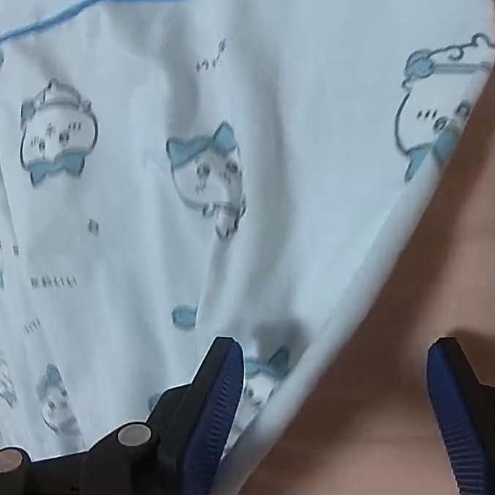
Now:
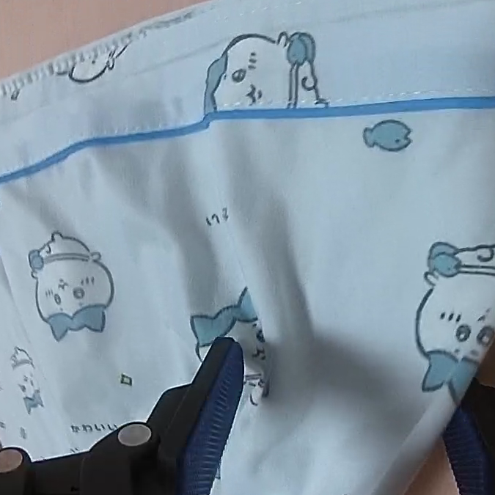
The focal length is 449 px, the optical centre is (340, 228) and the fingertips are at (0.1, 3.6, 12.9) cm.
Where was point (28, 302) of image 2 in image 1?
[12, 156]
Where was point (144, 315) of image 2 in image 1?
[123, 161]
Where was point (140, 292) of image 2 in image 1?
[122, 139]
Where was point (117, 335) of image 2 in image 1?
[93, 181]
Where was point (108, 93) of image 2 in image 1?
out of view
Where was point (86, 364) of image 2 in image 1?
[58, 210]
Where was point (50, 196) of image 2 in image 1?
[55, 50]
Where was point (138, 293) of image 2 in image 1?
[120, 139]
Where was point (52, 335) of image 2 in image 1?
[30, 182]
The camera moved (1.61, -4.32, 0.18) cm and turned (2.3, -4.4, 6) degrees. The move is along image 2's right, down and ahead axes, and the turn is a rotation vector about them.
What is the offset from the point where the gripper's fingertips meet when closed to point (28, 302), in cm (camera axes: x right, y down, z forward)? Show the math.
In image 1: (12, 156)
Lens distortion: too large to triangulate
Estimated depth ~ 16.0 cm
Right of the camera ~ -13.6 cm
Down from the camera ~ 3.2 cm
Offset = (right, down, depth) - fingertips = (-13.6, 3.2, 16.0) - (0.1, 3.6, 12.9) = (-13.7, -0.4, 3.1) cm
If I closed now, would that point be between the fingertips? no
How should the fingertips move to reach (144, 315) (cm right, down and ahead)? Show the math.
In image 1: (123, 161)
Lens distortion: too large to triangulate
Estimated depth ~ 14.5 cm
Right of the camera ~ -6.9 cm
Down from the camera ~ 3.1 cm
Offset = (right, down, depth) - fingertips = (-6.9, 3.1, 14.5) - (0.1, 3.6, 12.9) = (-7.0, -0.5, 1.6) cm
If I closed now, would that point be between the fingertips? no
